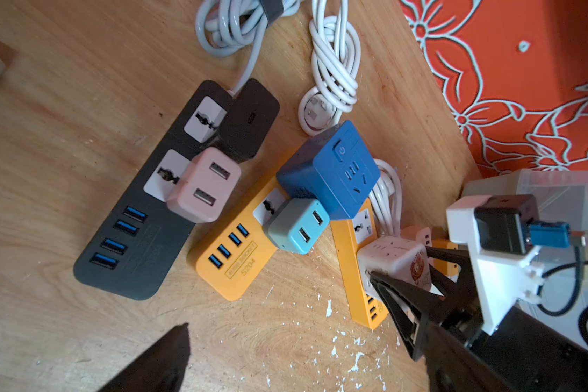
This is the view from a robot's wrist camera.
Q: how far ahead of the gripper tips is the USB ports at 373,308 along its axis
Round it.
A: 14 centimeters
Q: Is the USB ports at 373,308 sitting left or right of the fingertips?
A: right
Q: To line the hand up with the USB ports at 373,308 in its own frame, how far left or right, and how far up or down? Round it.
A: 9 centimeters to the right / 15 centimeters down
